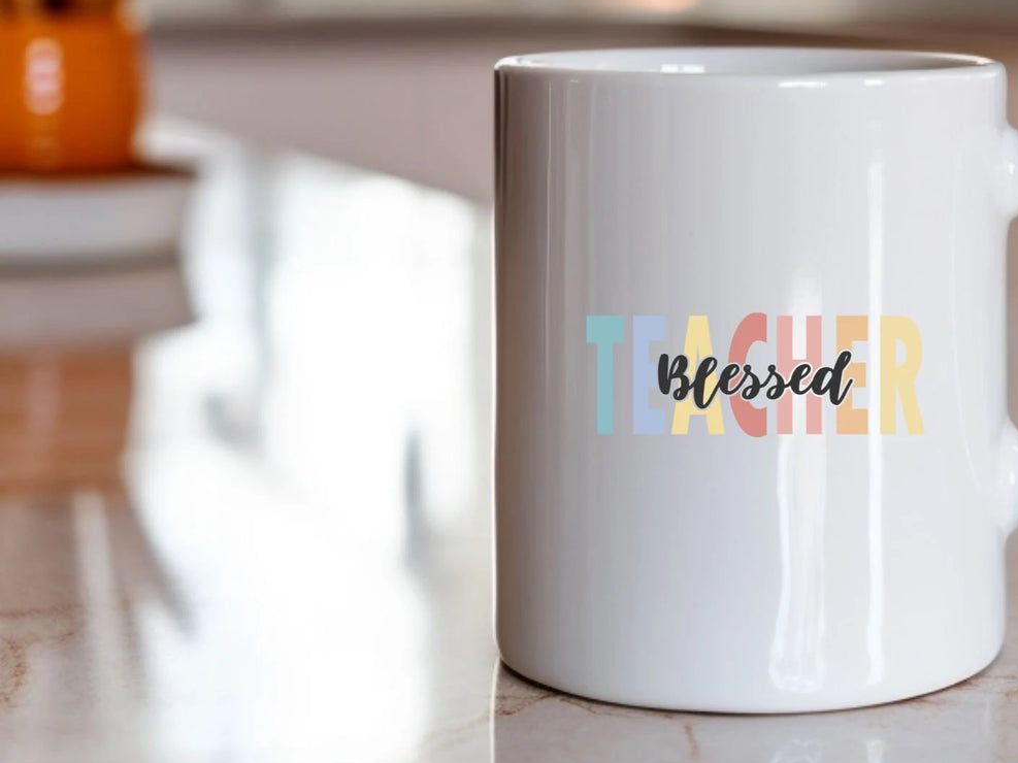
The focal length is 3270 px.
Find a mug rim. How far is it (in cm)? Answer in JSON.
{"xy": [747, 63], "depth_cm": 58.0}
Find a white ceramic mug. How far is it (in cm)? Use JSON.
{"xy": [784, 372], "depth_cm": 51.4}
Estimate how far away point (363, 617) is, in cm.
57.7
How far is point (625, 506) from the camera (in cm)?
51.9
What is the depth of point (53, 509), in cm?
65.5
